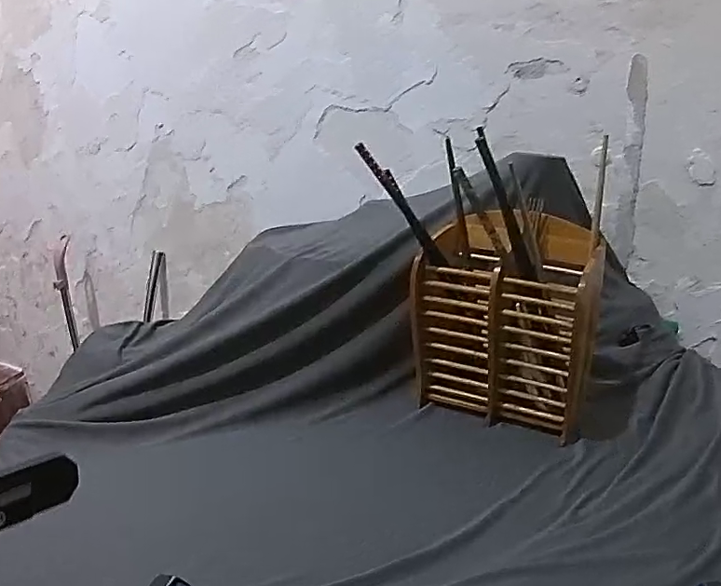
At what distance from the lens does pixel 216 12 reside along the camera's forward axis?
0.830 meters

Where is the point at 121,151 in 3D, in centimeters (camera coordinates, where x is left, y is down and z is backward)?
(45.2, -28.2, -99.9)

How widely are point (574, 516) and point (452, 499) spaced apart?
0.280ft

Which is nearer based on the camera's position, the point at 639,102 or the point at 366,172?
the point at 639,102

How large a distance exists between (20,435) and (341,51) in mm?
619

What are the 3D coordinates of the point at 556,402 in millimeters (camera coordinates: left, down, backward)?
(-156, 84, -430)

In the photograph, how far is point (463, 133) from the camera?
28.17 inches

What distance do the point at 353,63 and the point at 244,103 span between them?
193 millimetres

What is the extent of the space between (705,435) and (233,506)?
15.08 inches

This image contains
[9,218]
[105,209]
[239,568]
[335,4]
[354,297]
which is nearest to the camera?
[239,568]

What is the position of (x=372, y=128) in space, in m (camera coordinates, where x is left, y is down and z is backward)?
(-0.011, -0.229, -0.769)

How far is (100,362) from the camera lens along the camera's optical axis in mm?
518

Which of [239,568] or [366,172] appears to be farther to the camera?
[366,172]

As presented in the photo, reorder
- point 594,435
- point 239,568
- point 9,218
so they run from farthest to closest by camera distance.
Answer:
point 9,218 > point 594,435 > point 239,568

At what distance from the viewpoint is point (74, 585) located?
294 millimetres

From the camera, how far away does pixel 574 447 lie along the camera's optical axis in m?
0.424

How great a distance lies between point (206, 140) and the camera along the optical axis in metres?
0.902

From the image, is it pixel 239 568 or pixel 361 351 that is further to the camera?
pixel 361 351

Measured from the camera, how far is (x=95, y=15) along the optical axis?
94.6 centimetres

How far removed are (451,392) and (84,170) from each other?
93.5cm

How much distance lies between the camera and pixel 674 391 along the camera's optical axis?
464 mm

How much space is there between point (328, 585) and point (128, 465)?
0.214 m

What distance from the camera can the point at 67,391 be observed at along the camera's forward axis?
0.493m
